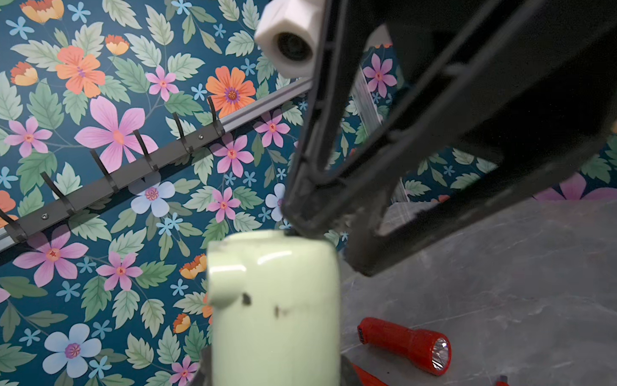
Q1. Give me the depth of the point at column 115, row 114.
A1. Around 50.3 centimeters.

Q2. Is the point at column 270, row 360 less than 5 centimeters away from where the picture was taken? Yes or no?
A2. No.

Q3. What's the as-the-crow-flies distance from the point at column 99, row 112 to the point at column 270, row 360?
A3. Around 59.0 centimeters.

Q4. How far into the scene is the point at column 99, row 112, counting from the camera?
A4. Around 48.9 centimeters.

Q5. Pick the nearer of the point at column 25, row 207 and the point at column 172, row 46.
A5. The point at column 25, row 207.

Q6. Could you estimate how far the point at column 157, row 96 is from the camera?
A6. Around 54.3 centimeters.

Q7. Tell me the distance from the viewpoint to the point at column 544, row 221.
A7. Around 53.6 centimeters.

